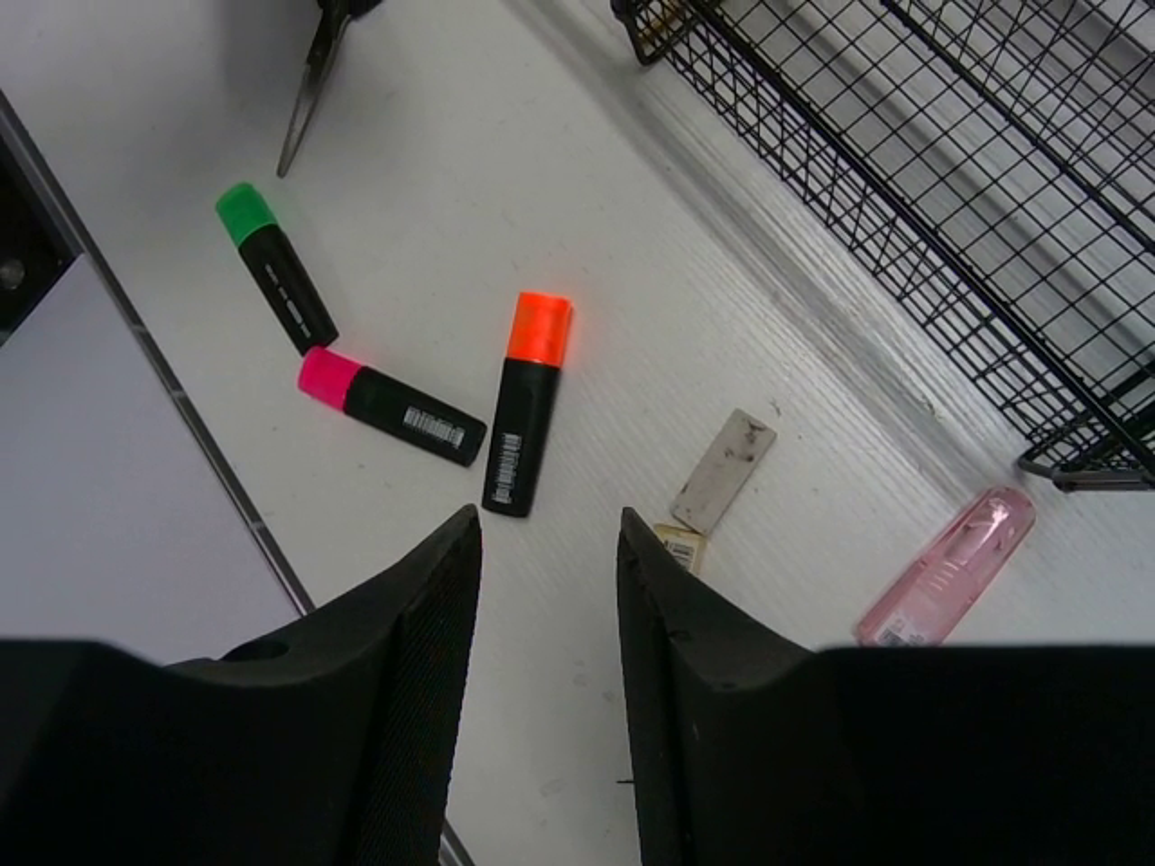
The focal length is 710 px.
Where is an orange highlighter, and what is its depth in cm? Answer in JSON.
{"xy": [531, 374], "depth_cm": 32.9}
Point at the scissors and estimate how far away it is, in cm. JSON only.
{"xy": [327, 49], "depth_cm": 38.8}
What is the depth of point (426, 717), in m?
0.094
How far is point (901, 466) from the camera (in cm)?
29.3
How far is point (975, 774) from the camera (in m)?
0.030
